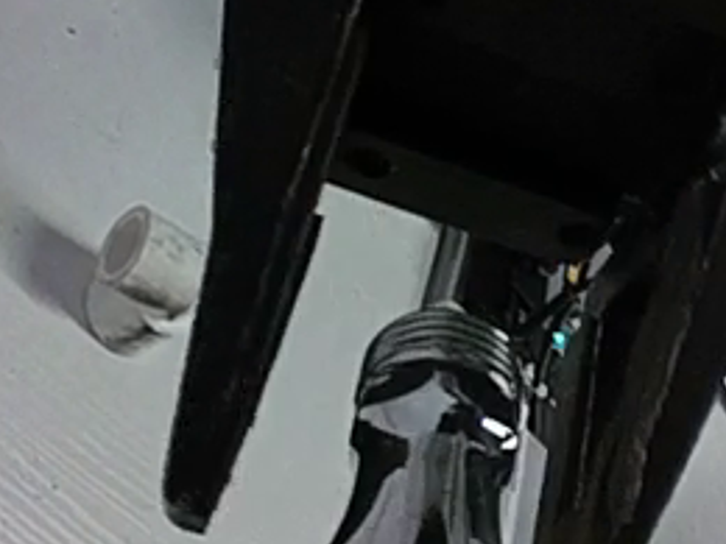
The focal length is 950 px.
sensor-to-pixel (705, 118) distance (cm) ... 13.5
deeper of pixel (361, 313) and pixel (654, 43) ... pixel (361, 313)
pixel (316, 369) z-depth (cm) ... 46.9
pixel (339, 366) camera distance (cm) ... 48.5
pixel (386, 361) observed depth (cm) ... 11.0
